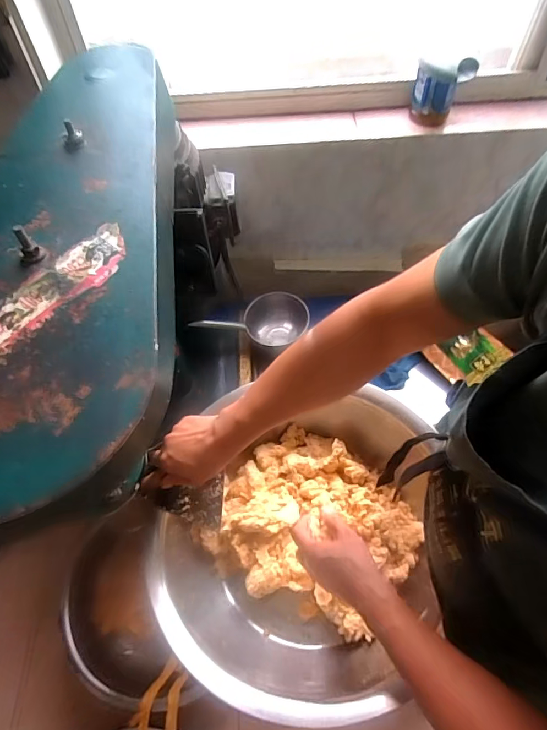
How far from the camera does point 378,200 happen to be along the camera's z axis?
1.05 metres

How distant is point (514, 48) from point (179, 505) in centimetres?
126.3

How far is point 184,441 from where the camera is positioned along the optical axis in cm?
55.9

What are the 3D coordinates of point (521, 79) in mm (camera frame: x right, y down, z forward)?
(545, -626, 965)

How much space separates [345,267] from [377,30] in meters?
0.51

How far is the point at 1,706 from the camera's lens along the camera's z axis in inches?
48.58

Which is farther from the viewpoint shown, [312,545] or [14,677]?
[14,677]

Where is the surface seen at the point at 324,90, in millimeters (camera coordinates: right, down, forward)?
(110, -593, 952)

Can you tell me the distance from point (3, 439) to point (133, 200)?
30.9 cm

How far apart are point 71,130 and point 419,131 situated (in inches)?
27.84

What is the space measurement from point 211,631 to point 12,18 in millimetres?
1017

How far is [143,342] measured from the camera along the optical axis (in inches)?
16.67

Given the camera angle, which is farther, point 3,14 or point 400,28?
point 400,28

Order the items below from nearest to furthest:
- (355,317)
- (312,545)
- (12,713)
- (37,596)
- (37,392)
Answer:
(37,392) → (355,317) → (312,545) → (12,713) → (37,596)

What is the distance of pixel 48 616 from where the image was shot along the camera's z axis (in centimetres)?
140.0

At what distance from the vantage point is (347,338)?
1.514ft

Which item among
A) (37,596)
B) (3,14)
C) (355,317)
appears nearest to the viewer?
(355,317)

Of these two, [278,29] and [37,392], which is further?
[278,29]

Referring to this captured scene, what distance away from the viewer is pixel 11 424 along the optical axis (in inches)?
14.71

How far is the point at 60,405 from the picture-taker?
386 millimetres

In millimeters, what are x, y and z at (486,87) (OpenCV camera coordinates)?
(468, -609, 967)

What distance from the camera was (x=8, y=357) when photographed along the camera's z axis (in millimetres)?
408

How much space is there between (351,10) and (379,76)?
0.644 feet
